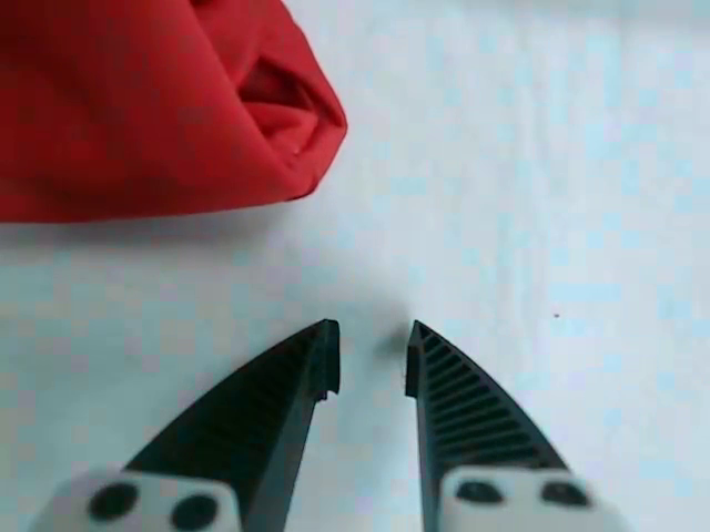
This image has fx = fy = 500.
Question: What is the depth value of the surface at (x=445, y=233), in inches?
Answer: Roughly 5.2 in from the viewpoint.

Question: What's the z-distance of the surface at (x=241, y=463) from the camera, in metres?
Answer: It's 0.083 m away.

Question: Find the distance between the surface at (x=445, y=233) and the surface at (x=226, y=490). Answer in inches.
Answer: Straight line: 3.2 in.

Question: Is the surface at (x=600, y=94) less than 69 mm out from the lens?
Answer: nope

